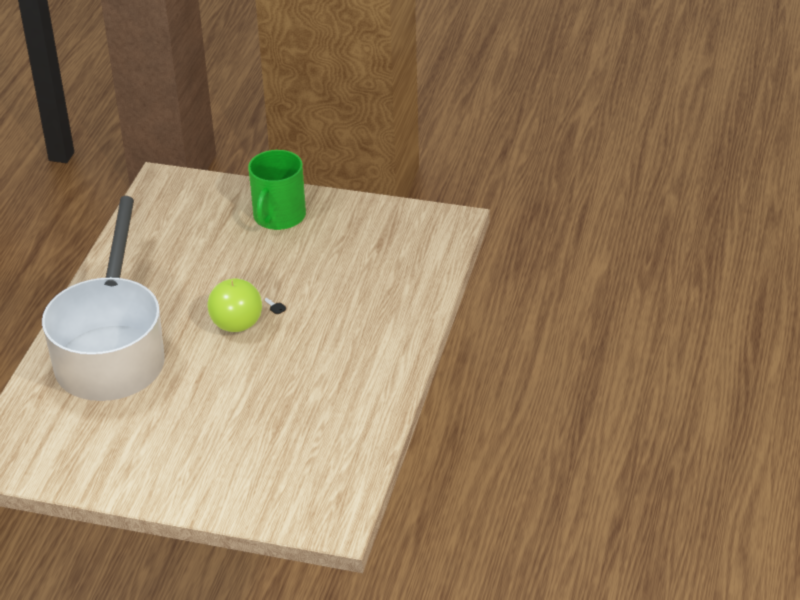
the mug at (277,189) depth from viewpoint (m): 2.83
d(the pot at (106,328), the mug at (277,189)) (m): 0.36
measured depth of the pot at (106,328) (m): 2.70
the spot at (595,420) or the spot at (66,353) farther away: spot at (595,420)
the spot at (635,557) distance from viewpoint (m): 3.52
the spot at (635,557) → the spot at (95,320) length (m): 1.33
